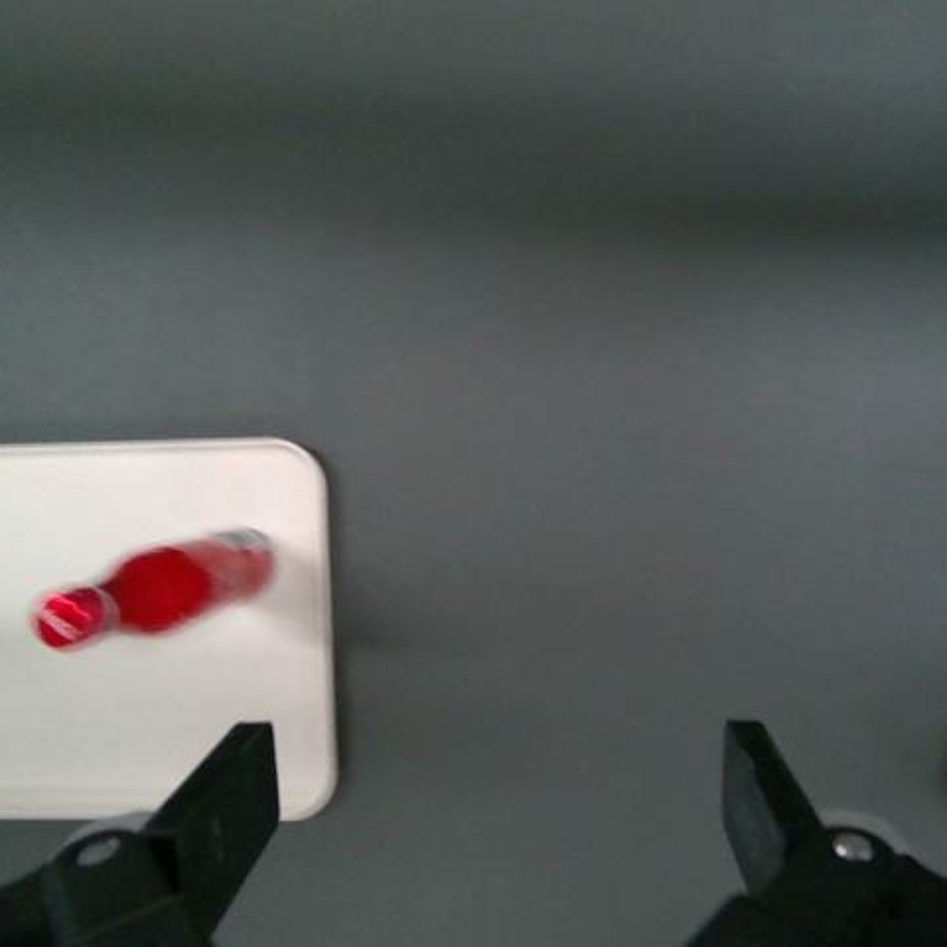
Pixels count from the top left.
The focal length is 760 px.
Along the tool's pointing axis, how far past the tip is the bottle near (164, 586)? In millimetres, please. Roughly is fine. Just the number. 224
Sideways, where's the bottle near (164, 586) compared to the fingertips? In millimetres, please. Roughly is fine. Just the number. Use signs: + is right. -181
